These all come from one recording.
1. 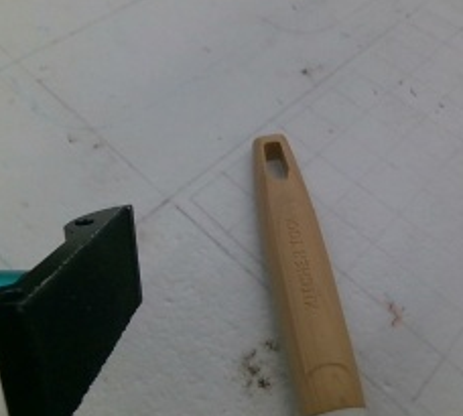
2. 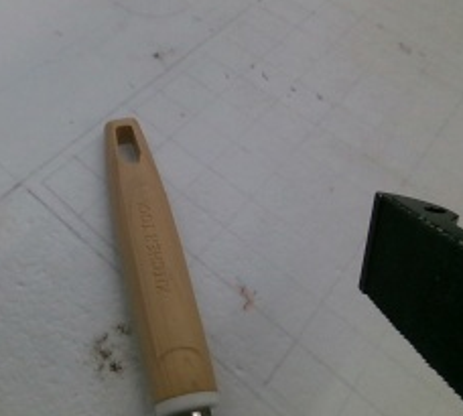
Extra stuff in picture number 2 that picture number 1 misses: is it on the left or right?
right
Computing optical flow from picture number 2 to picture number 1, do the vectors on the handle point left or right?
right
